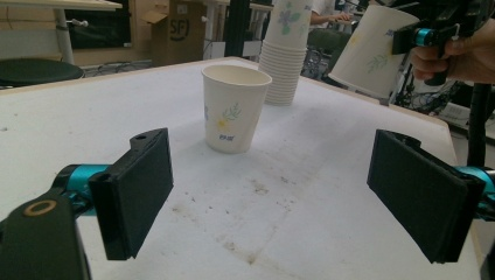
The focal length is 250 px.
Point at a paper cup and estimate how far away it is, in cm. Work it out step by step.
Position in the image: (364, 70)
Edge pixels: (350, 38), (402, 60)
Size in the image = sqrt((402 - 350)^2 + (60 - 38)^2) = 56 px
Real size ≈ 5.7 cm
Depth = focal length * real size / size in the image = 250 * 5.7 / 56 = 25.4 cm
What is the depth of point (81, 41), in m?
2.21
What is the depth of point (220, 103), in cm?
24.3
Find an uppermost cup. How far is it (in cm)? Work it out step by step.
Position in the image: (287, 30)
Edge pixels: (271, 19), (308, 25)
Size in the image = sqrt((308 - 271)^2 + (25 - 19)^2) = 37 px
Real size ≈ 5.6 cm
Depth = focal length * real size / size in the image = 250 * 5.6 / 37 = 37.8 cm
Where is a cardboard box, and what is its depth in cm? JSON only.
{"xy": [174, 19], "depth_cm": 232.3}
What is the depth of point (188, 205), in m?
0.20
